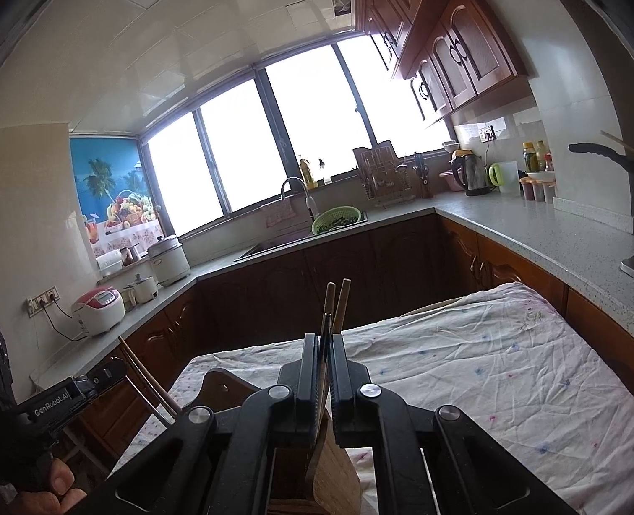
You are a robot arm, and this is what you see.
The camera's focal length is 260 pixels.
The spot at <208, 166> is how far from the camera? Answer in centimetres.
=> Around 201.9cm.
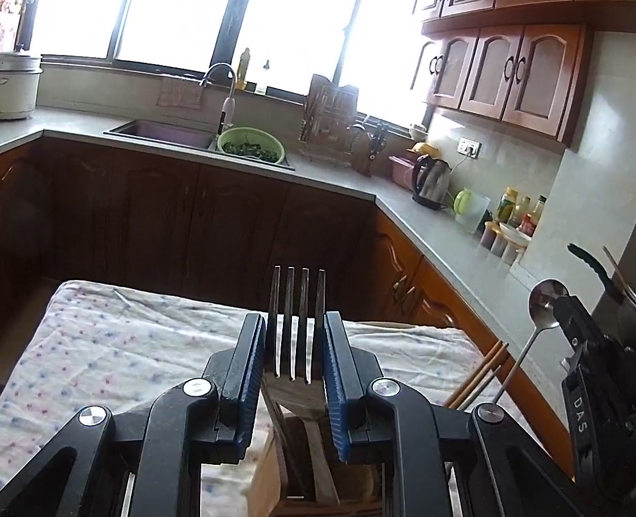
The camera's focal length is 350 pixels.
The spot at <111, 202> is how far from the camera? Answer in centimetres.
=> Around 120.4cm.
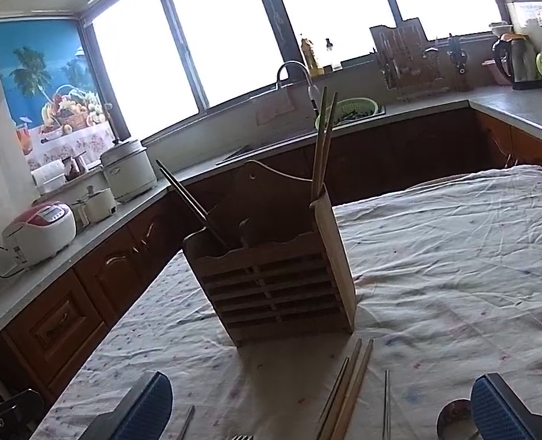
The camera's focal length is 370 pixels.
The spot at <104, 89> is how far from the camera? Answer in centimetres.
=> Around 242.1cm.
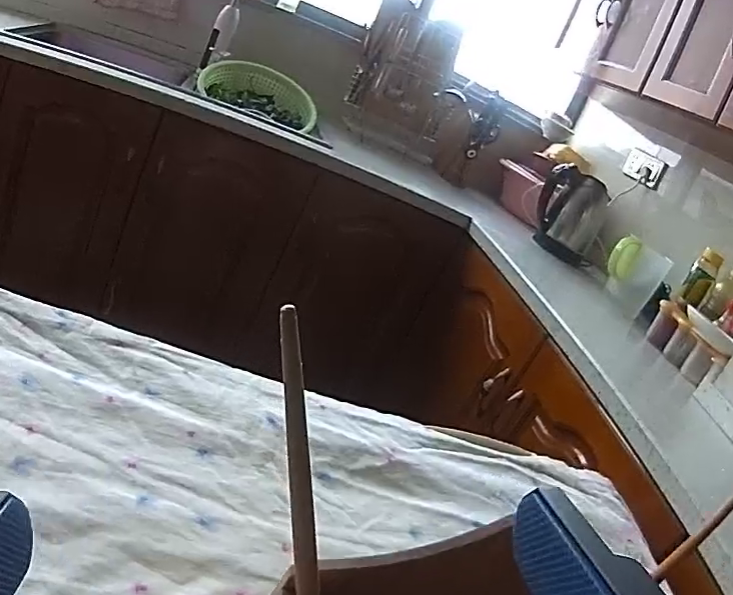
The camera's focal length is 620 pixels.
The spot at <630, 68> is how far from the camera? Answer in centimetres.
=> Around 140.9cm.
